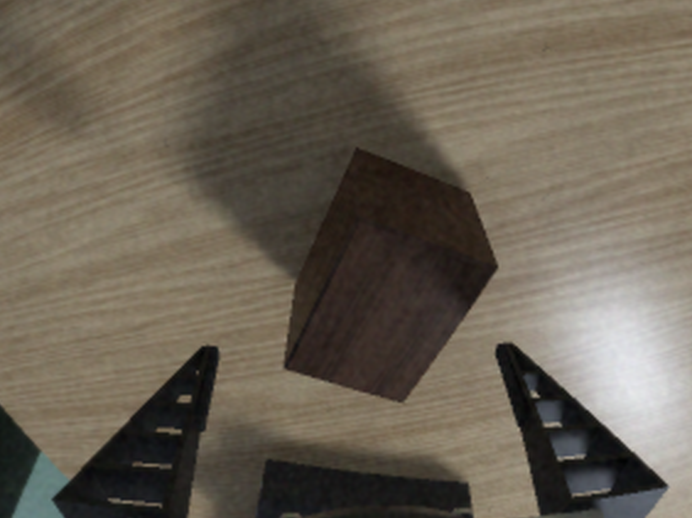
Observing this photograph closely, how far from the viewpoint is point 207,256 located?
20.8cm

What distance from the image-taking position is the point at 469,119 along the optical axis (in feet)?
0.579

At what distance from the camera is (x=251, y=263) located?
210 mm

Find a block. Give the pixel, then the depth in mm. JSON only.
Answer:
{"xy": [386, 278], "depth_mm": 154}

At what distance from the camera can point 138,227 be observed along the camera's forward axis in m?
0.201

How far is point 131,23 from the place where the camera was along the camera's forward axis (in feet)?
0.517

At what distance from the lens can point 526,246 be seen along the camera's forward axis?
204 mm
